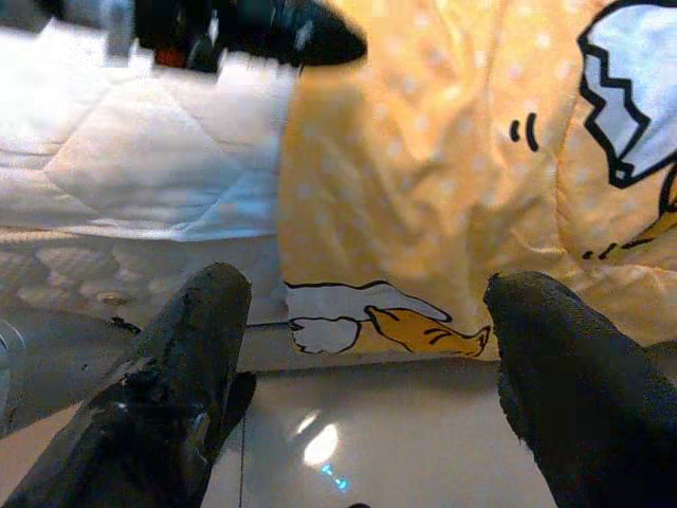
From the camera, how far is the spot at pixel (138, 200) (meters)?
The spot at pixel (138, 200) sits about 0.338 meters away.
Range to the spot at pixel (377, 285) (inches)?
I'd estimate 15.5 inches.
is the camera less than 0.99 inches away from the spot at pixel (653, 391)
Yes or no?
No.
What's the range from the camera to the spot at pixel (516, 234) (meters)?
0.334 meters from the camera.
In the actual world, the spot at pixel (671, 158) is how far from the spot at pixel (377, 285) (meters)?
About 0.242 meters apart.
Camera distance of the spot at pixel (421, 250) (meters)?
About 0.346 meters from the camera.
